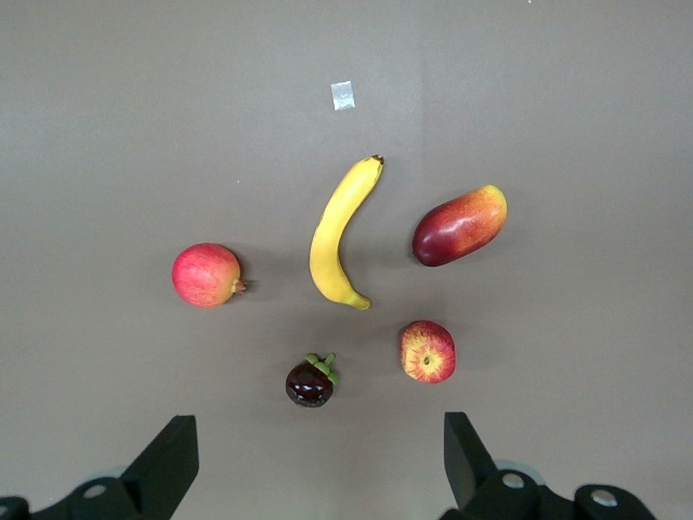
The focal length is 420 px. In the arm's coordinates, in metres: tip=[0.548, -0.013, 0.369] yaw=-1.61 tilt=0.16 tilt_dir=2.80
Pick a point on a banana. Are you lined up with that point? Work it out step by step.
Banana: at (338, 232)
Where the gripper would land: (356, 241)
Error right in the image ~ -0.020 m
Error up in the image ~ 0.018 m
Image right, in the arm's axes = (cos(yaw), sin(yaw)) = (cos(-1.61), sin(-1.61)) = (-0.039, -0.999)
Image up, in the arm's axes = (-sin(yaw), cos(yaw)) = (0.999, -0.039)
Move = error right * image right + error up * image up = -0.020 * (-0.039, -0.999) + 0.018 * (0.999, -0.039) = (0.019, 0.019) m
Target = tip + move = (0.548, -0.013) + (0.019, 0.019) = (0.567, 0.006) m
Distance to move = sqrt(0.019**2 + 0.019**2) = 0.027 m
Lined up (within 0.02 m)? 0.027 >= 0.02, so no
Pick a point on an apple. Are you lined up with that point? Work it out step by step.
Apple: at (428, 351)
Where the gripper would land: (356, 241)
Error right in the image ~ 0.086 m
Error up in the image ~ -0.121 m
Image right, in the arm's axes = (cos(yaw), sin(yaw)) = (cos(-1.61), sin(-1.61)) = (-0.039, -0.999)
Image up, in the arm's axes = (-sin(yaw), cos(yaw)) = (0.999, -0.039)
Move = error right * image right + error up * image up = 0.086 * (-0.039, -0.999) + (-0.121) * (0.999, -0.039) = (-0.124, -0.081) m
Target = tip + move = (0.548, -0.013) + (-0.124, -0.081) = (0.424, -0.094) m
Distance to move = sqrt((-0.124)**2 + (-0.081)**2) = 0.148 m
Lined up (within 0.02 m)? 0.148 >= 0.02, so no
